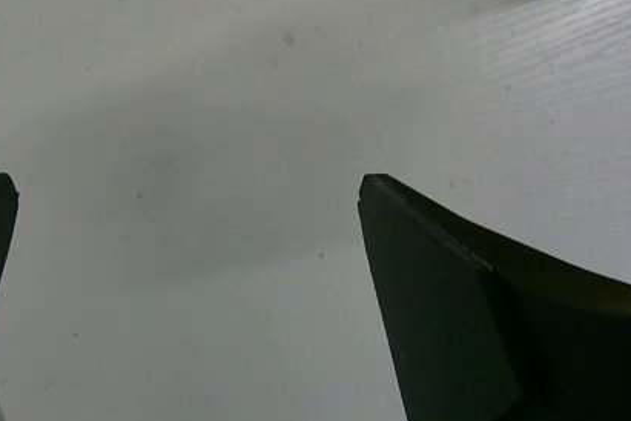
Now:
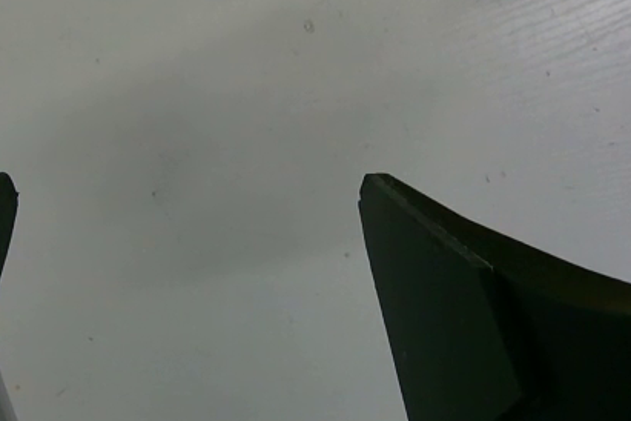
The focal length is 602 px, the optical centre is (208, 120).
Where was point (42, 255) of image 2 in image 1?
[31, 254]
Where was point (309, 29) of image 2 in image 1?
[289, 43]
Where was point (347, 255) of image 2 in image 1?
[322, 256]
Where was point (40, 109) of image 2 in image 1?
[33, 114]
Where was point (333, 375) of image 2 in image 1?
[308, 370]
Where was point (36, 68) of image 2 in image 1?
[29, 74]
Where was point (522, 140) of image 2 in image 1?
[485, 149]
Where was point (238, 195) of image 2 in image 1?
[220, 198]
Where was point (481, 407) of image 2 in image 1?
on the gripper
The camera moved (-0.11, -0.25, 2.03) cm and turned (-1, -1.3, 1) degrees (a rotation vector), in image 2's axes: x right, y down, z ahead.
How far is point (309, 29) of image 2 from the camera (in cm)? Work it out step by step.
Match in image 1: (289, 43)
Lens distortion: small
With the camera's turn undone = (289, 43) rotated by (1, 1.3, -1) degrees = (302, 30)
Shift in x = 302 - 309 = -7 px, too small to triangulate
Estimated depth ≈ 33.1 cm
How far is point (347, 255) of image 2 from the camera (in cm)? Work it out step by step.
Match in image 1: (322, 256)
Lens distortion: small
With the camera's turn undone = (322, 256) rotated by (1, 1.3, -1) degrees = (338, 243)
Shift in y = 243 - 255 = -12 px
Pixels from centre = 243 - 120 = 123 px
Depth = (focal length × move down - pixels from centre × move ahead) / shift = (602 × (-0.25) - 123 × 2.03) / (-12) = (-150.5 - 249.69) / (-12) = -400.19 / (-12) = 33.3 cm
